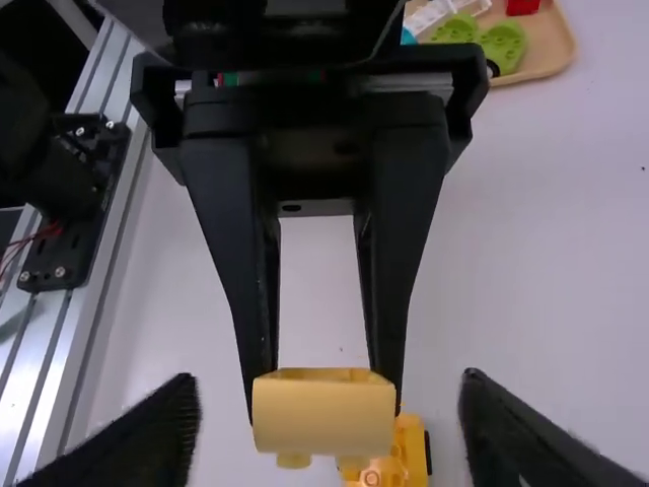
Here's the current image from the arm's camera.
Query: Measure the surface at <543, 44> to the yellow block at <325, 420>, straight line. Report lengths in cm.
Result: Just about 46.2 centimetres.
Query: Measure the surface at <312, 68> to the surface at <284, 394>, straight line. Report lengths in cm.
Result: Just about 7.5 centimetres.
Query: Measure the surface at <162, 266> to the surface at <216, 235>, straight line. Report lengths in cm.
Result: Just about 32.6 centimetres.
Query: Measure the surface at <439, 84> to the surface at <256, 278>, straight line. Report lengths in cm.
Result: Just about 7.6 centimetres.
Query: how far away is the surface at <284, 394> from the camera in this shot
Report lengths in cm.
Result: Depth: 8.7 centimetres.
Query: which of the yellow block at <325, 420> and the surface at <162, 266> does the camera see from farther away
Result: The surface at <162, 266> is farther.
